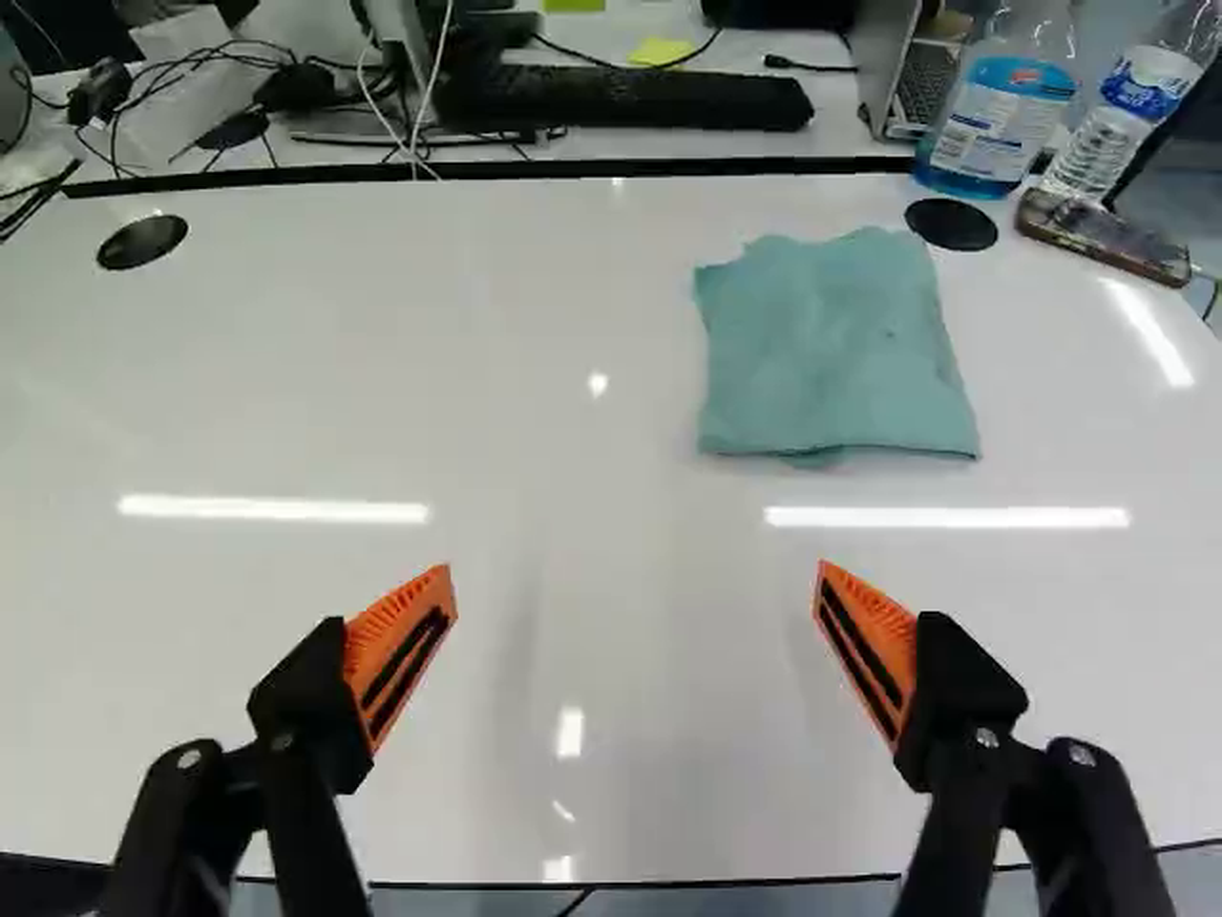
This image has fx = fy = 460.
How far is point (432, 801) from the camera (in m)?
0.220
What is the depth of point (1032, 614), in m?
0.263
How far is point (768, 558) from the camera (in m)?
0.281
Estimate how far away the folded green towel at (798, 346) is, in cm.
35.8
